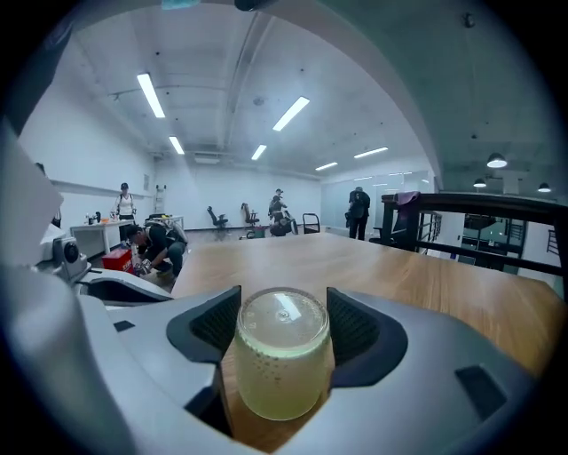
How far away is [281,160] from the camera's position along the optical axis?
590.0cm

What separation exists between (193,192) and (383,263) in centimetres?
645.0

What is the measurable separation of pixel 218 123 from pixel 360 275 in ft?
15.862

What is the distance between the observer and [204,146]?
14.219ft

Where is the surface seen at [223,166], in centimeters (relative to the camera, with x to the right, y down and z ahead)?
(-270.7, -257.0, 535.4)

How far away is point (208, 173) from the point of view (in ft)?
16.917

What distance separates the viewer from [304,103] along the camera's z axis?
1.919m

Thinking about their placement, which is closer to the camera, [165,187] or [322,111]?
[322,111]

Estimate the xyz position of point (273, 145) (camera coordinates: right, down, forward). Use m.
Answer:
(-0.436, -3.257, 5.014)

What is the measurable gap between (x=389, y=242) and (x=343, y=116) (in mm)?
4205

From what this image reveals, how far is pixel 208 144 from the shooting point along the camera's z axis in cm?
433.1

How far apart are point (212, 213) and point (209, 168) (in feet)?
6.549

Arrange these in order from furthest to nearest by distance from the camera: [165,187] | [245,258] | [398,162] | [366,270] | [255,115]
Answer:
[165,187] > [398,162] > [255,115] > [245,258] > [366,270]

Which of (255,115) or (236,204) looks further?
(236,204)

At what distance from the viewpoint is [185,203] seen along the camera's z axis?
4.946 meters

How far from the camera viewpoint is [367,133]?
376.7cm

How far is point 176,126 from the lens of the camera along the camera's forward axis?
2.898 m
